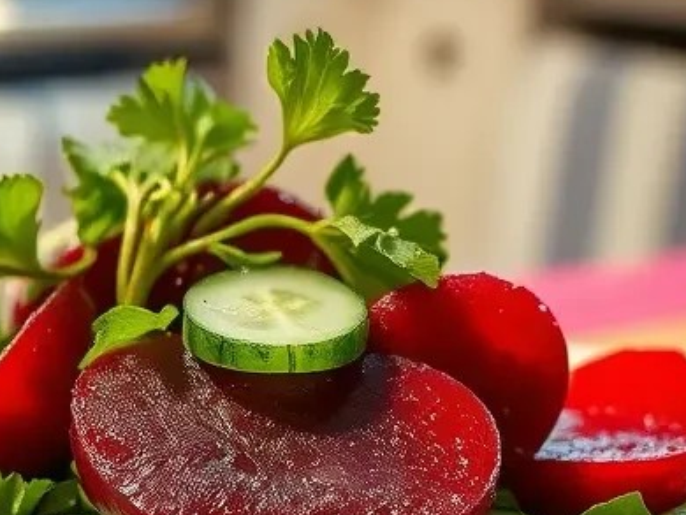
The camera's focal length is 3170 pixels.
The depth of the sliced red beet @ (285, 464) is 52.3 cm.
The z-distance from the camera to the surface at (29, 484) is 53.1 cm.
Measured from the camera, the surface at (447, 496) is 51.5 cm away.
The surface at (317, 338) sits 52.3 cm from the camera.
